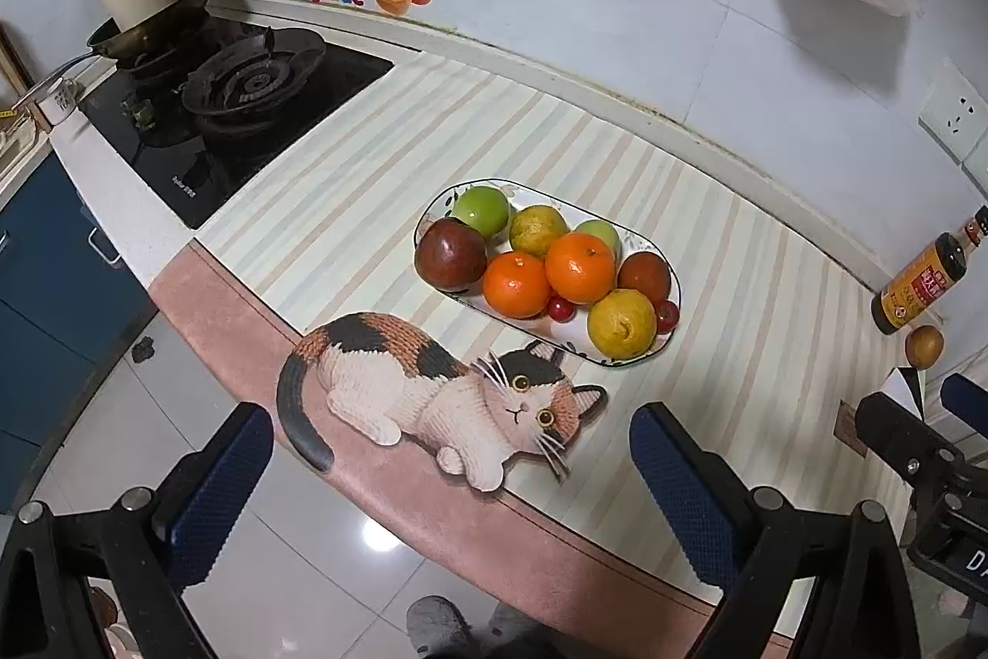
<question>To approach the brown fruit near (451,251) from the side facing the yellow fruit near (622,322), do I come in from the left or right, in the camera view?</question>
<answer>Right.</answer>
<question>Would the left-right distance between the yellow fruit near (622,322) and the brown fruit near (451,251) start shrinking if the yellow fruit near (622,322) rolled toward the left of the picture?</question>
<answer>Yes.</answer>
